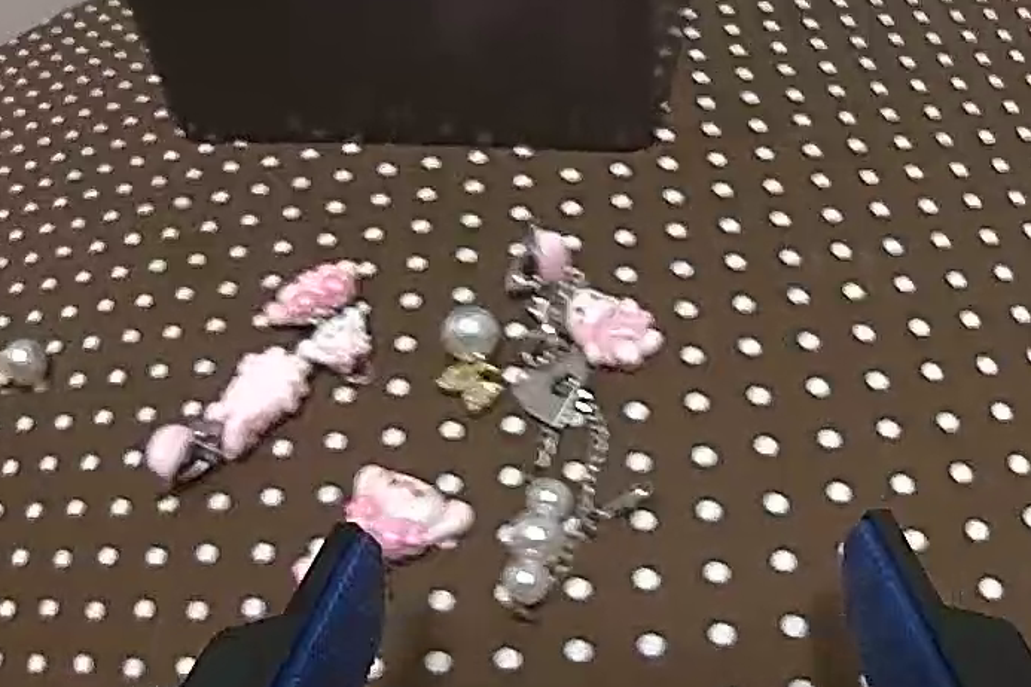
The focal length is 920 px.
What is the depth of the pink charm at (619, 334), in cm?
18.0
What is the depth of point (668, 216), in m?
0.213
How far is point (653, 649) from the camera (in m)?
0.147
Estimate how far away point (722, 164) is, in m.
0.223
